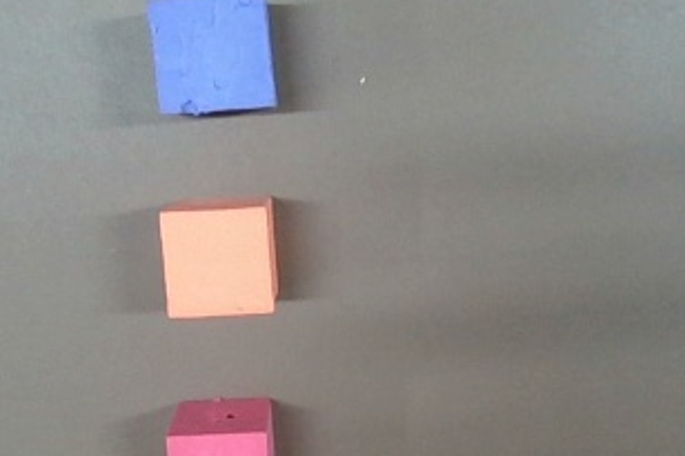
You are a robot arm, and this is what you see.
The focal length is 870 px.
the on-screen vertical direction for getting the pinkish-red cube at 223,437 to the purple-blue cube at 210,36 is up
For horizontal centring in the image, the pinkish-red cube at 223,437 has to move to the right.
